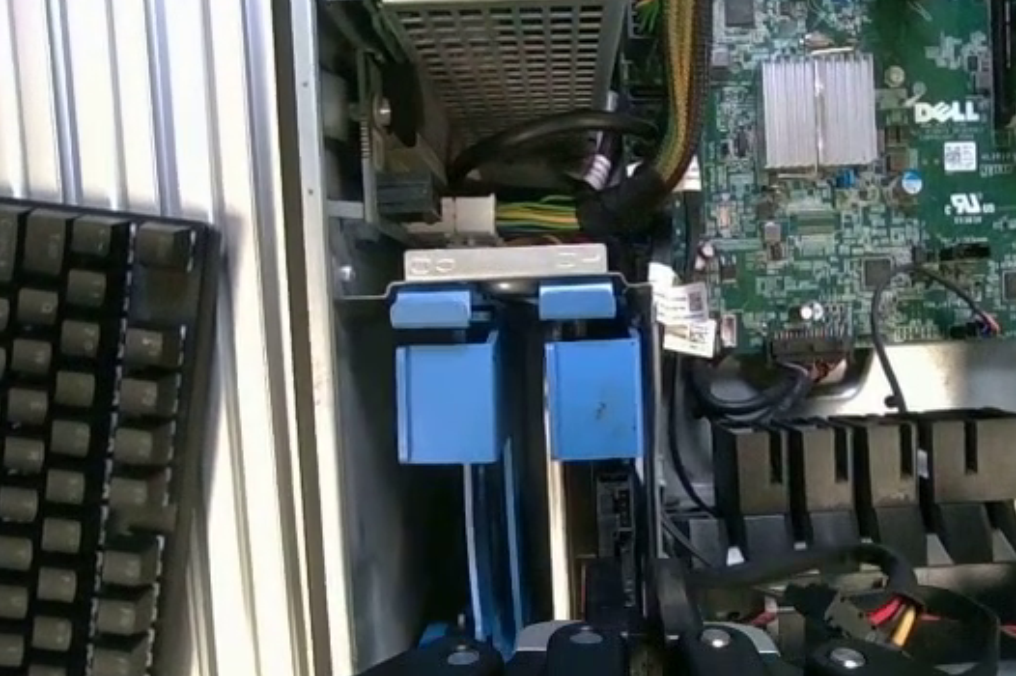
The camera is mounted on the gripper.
Q: If the frame stays fixed, which way must the picture move to put the black keyboard at [85, 304] in the centre, right or left?
A: right
Q: If you stood in front of the camera looking at it, would the finned silver heatsink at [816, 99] be on your left?
A: yes
